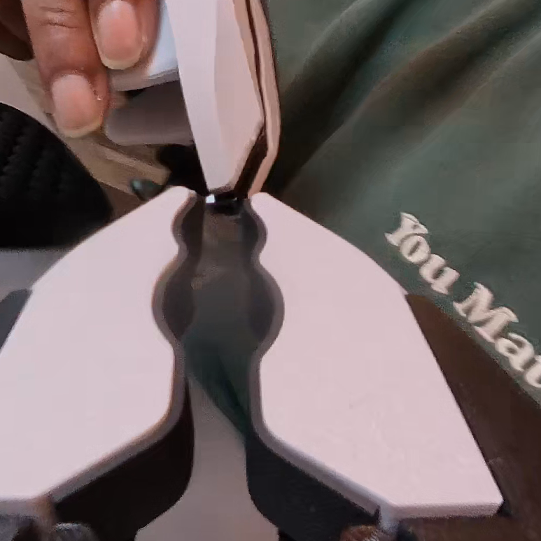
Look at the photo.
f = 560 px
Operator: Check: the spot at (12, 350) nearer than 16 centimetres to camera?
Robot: yes
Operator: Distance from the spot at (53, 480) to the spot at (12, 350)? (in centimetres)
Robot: about 2.4 centimetres
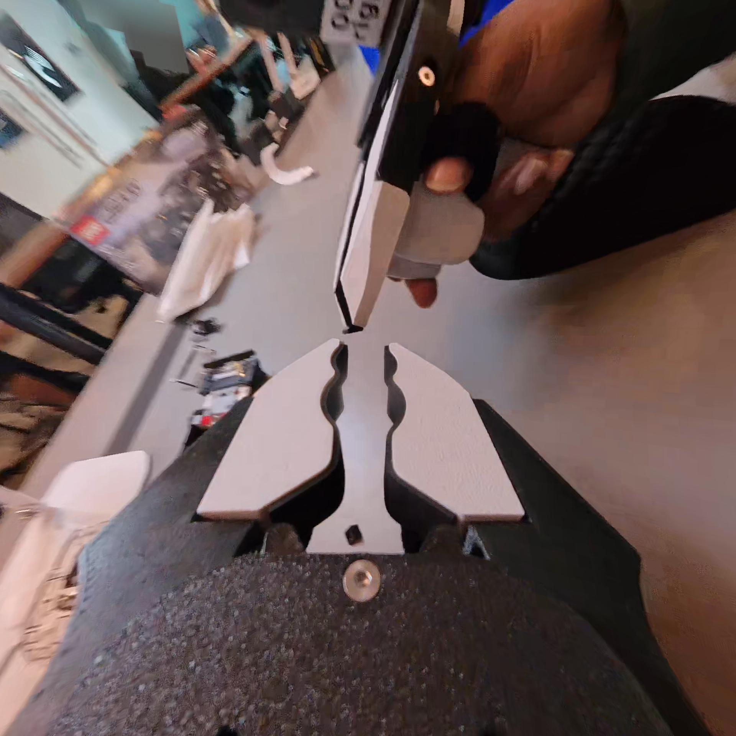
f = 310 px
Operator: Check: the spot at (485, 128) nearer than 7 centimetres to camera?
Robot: no
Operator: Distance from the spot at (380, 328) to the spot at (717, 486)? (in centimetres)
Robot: about 20.9 centimetres
